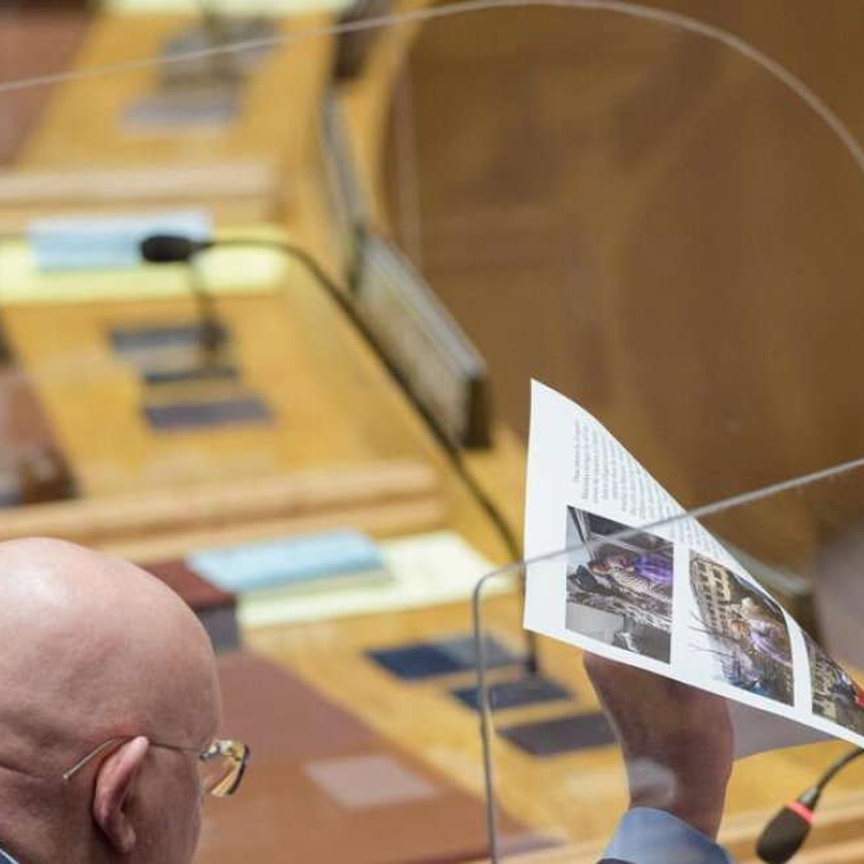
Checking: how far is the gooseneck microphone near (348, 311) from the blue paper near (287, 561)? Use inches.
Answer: 14.9
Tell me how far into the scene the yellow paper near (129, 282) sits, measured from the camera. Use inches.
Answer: 136.2
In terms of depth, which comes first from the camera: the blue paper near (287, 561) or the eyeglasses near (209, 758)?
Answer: eyeglasses
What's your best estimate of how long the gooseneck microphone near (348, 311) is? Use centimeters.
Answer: 50.0
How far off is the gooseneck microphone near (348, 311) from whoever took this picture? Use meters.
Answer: 3.434
